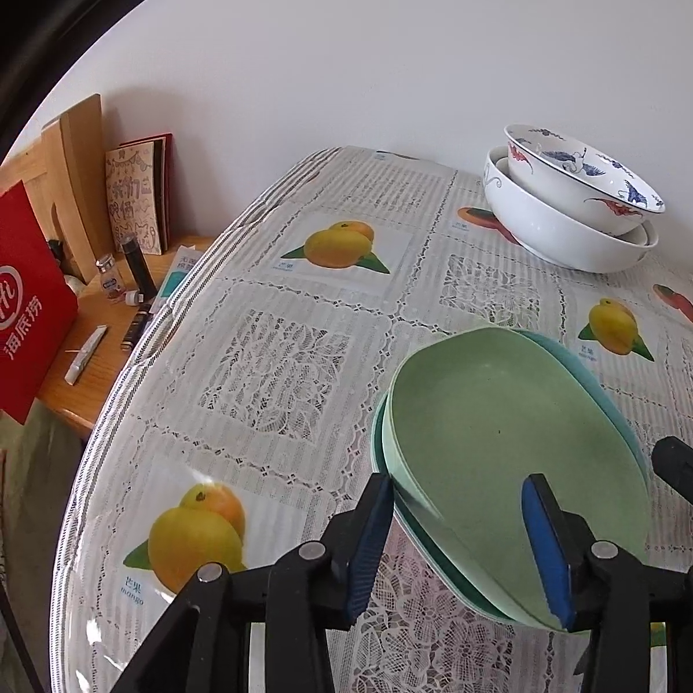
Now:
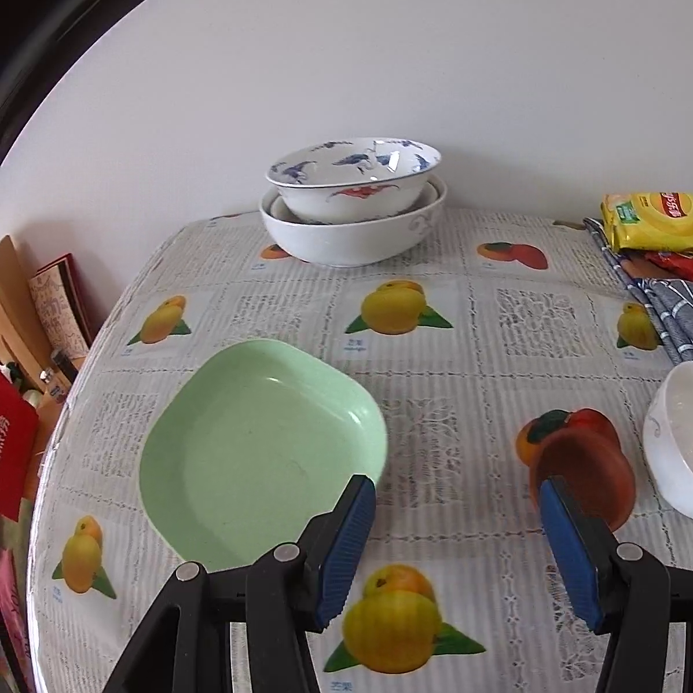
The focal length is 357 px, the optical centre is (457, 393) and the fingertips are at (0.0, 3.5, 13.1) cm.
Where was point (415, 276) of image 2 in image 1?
[619, 299]
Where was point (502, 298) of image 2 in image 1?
[685, 346]
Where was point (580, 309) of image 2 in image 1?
out of view
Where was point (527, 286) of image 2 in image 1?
out of view
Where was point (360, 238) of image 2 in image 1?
[604, 250]
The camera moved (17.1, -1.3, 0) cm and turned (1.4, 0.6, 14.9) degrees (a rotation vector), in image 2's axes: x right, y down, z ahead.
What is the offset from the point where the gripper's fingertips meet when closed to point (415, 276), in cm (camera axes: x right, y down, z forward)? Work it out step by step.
Same point in image 1: (619, 299)
Lens distortion: too large to triangulate
Estimated depth: about 32.8 cm
Right of the camera: about -4.0 cm
Down from the camera: about -11.2 cm
Offset = (right, down, depth) - fingertips = (-4.0, -11.2, 32.8) - (0.0, 3.5, 13.1) = (-4.0, -14.7, 19.7) cm
Would the fingertips close on that exact spot? no
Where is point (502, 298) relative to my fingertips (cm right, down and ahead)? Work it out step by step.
Same point in image 1: (685, 346)
Lens distortion: too large to triangulate
Estimated depth: about 31.7 cm
Right of the camera: about 4.1 cm
Down from the camera: about -8.7 cm
Offset = (right, down, depth) - fingertips = (4.1, -8.7, 31.7) - (0.0, 3.5, 13.1) = (4.1, -12.2, 18.6) cm
Would the fingertips close on that exact spot? no
